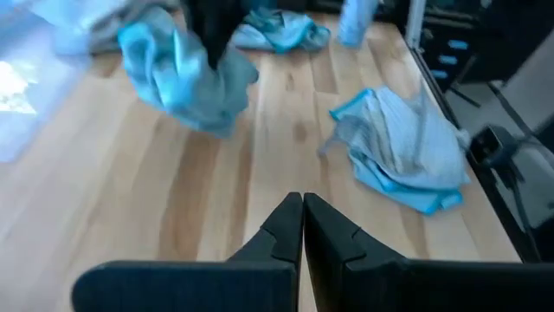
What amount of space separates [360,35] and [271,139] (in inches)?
12.98

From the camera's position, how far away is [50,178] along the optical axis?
0.304 meters

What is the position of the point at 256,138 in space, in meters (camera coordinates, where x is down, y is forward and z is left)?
(-0.028, 0.383, 0.031)

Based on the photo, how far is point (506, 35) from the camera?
2.307ft

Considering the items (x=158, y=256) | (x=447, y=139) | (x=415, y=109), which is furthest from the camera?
(x=415, y=109)

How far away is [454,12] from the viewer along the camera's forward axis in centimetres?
72.5

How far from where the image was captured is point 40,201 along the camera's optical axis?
28.6 centimetres

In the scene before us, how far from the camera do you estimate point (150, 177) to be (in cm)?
32.2

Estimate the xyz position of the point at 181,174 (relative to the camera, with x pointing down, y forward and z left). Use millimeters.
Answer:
(19, 330, 115)

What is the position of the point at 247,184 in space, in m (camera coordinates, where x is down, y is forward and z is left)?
(0.030, 0.334, 0.038)

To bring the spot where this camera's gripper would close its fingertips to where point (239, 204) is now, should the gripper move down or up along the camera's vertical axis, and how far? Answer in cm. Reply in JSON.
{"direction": "down", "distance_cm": 3.3}

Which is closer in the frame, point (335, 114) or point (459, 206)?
point (459, 206)

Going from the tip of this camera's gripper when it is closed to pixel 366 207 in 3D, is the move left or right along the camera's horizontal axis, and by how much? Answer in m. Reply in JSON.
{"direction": "right", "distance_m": 0.094}

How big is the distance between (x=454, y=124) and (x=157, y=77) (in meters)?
0.454

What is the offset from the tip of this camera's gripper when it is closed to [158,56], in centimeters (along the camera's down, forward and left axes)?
(-11.1, 14.2, 11.9)

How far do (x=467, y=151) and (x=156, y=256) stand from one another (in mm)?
435

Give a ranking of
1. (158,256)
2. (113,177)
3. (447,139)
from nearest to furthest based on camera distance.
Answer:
(158,256)
(113,177)
(447,139)

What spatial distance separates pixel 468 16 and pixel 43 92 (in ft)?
3.037

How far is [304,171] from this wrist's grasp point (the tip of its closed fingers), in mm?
249

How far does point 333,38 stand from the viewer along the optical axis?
59.0cm

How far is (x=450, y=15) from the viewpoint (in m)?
0.715

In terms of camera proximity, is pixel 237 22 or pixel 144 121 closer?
pixel 237 22

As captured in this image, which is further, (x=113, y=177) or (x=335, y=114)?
(x=335, y=114)

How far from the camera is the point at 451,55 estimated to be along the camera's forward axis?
2.413ft

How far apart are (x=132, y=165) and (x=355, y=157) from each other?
0.905 ft

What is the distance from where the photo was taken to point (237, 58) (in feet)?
1.021

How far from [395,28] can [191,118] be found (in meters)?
0.596
